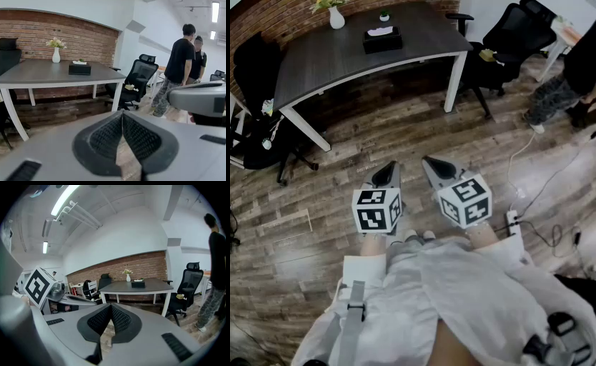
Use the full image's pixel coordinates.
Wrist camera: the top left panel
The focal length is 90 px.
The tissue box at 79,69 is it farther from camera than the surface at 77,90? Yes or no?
no

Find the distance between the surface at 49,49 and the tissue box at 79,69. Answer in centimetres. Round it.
Looks like 79cm.

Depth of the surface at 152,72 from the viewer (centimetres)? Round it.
Approximately 134cm.

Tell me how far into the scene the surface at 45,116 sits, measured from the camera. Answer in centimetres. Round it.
Around 114cm.

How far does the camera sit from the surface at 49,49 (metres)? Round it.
1.04m from the camera.

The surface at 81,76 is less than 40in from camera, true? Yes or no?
yes

